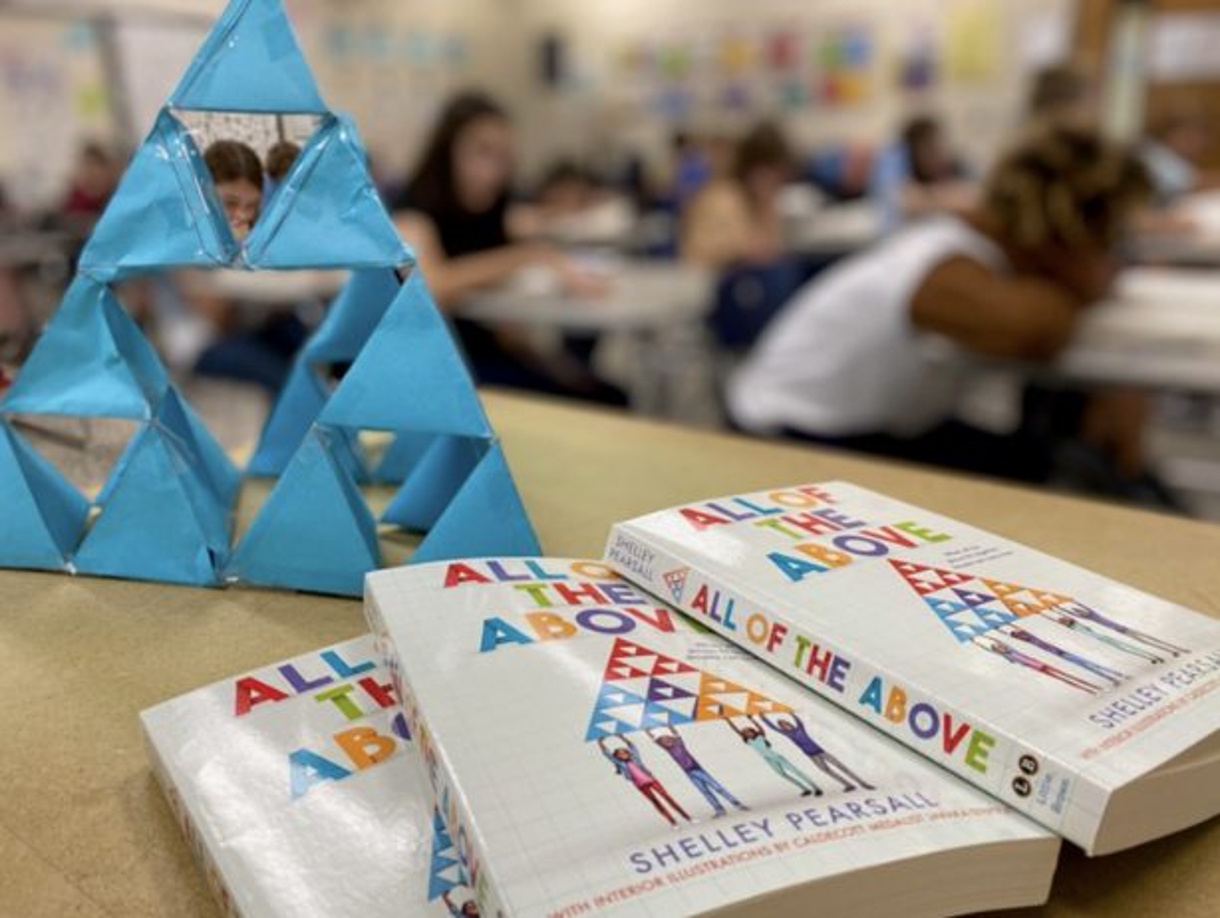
Q1. 2.4 ft wide hole, the seated student at (x=942, y=306) pass or not
Reply YES or NO.
A1. YES

Q2. What distance separates the seated student at (x=942, y=306) from the camera in feet? Leave out the unit.
A2. 7.5

